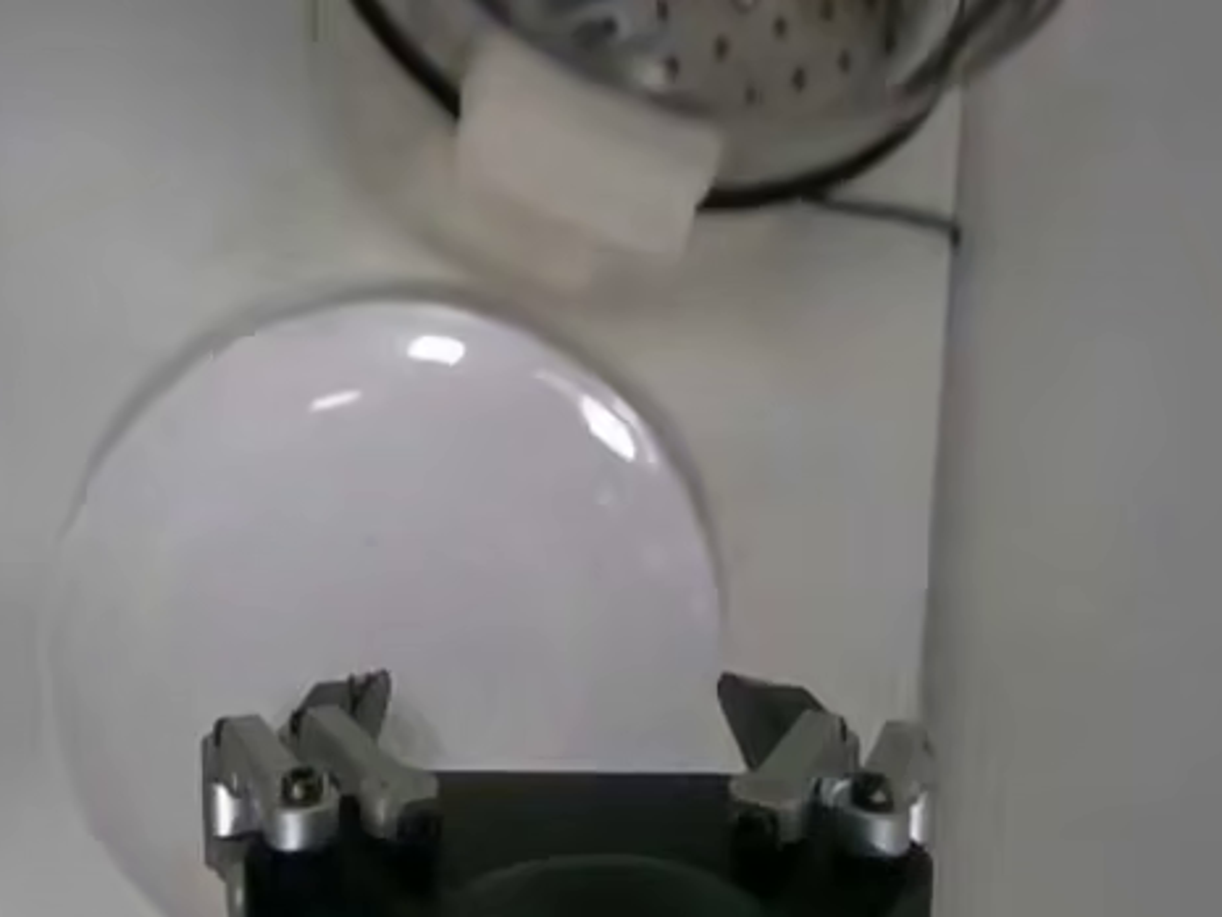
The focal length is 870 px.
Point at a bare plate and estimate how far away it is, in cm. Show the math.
Location: (374, 579)
Endpoints: (51, 657), (689, 498)
Apparent size = sqrt((689 - 51)^2 + (657 - 498)^2) = 658 px
True size: about 31.3 cm
Depth = focal length * true size / apparent size = 870 * 31.3 / 658 = 41.4 cm
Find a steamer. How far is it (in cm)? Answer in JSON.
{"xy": [797, 67], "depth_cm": 35.2}
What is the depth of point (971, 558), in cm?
49.4
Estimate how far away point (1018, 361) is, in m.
0.485
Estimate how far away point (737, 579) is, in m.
0.474
